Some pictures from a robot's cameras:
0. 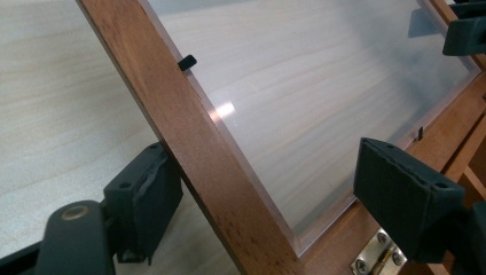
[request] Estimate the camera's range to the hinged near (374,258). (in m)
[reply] Maybe 0.08 m.
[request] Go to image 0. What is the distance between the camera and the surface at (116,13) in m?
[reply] Its depth is about 0.08 m.
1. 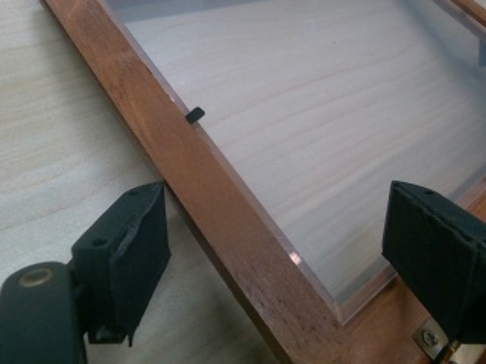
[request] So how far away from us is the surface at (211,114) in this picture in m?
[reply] It's 0.15 m away.
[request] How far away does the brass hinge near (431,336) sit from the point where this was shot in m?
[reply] Somewhere near 0.08 m.
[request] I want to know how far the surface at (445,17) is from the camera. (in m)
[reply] That's 0.27 m.
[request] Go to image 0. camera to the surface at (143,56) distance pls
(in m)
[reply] The camera is 0.08 m from the surface at (143,56).
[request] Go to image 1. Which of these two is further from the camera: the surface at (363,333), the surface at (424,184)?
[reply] The surface at (424,184) is farther.
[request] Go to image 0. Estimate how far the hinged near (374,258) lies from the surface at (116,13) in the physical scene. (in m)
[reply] Around 0.12 m, point to point.
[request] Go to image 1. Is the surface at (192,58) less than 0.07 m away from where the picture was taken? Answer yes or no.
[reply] No
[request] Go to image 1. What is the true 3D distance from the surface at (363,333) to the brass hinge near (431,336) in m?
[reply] Just about 0.02 m.
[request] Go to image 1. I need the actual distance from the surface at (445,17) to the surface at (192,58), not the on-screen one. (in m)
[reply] Looks like 0.24 m.
